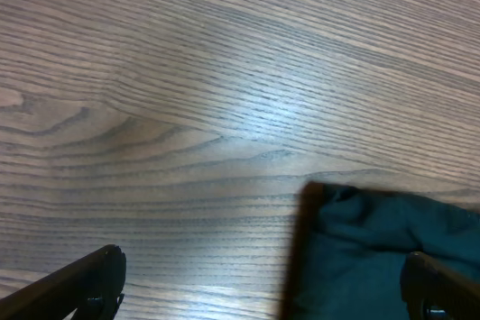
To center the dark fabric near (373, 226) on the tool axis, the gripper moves 0.085 m right and 0.076 m down.
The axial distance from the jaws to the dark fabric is 0.111 m.
